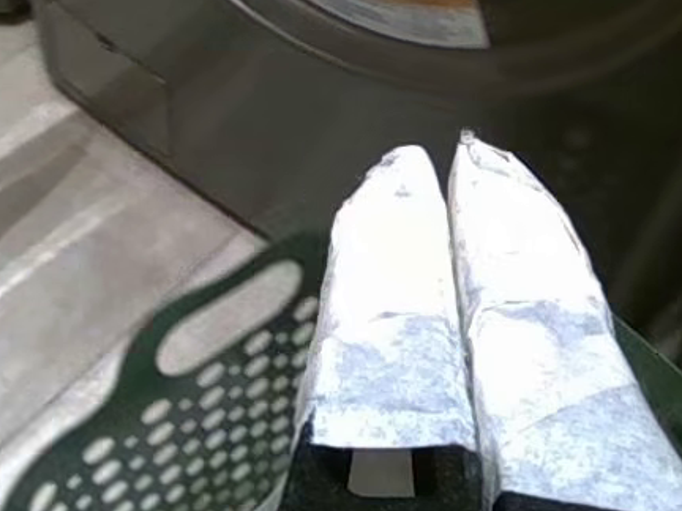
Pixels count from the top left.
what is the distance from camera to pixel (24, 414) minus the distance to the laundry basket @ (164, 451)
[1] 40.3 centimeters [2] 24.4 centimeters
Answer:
[2] 24.4 centimeters
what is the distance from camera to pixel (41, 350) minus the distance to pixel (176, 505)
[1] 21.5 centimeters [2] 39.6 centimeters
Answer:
[1] 21.5 centimeters
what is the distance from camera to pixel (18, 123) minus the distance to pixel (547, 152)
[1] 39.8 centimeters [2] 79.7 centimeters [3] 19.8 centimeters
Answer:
[1] 39.8 centimeters
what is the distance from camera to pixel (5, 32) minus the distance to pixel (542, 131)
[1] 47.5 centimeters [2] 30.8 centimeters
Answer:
[1] 47.5 centimeters
